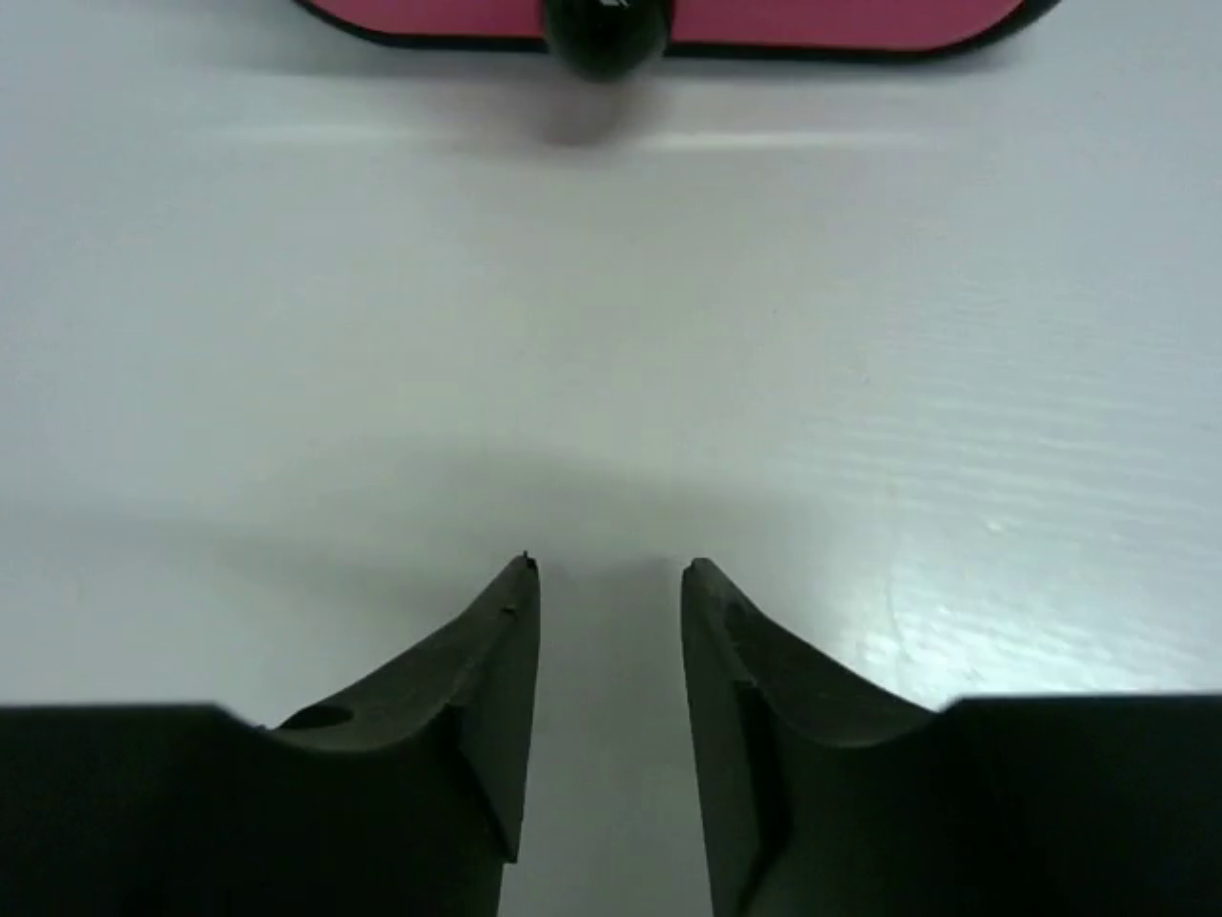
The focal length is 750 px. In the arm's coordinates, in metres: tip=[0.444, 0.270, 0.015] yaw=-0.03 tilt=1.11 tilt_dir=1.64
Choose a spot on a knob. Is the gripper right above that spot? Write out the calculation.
Knob: pixel (604, 39)
Where the gripper would land: (634, 588)
Gap right in the image ≈ 0.002 m
Gap up in the image ≈ 0.115 m
Image right, in the arm's axes = (cos(yaw), sin(yaw)) = (cos(-0.03), sin(-0.03)) = (1.000, -0.030)
Image up, in the arm's axes = (-sin(yaw), cos(yaw)) = (0.030, 1.000)
Move = gap right × image right + gap up × image up = 0.002 × (1.000, -0.030) + 0.115 × (0.030, 1.000) = (0.005, 0.115) m
Target = tip + move = (0.444, 0.270) + (0.005, 0.115) = (0.449, 0.385) m
Length of the move = √(0.005² + 0.115²) = 0.115 m
Lined up (within 0.02 m)? 0.115 ≥ 0.02, so no
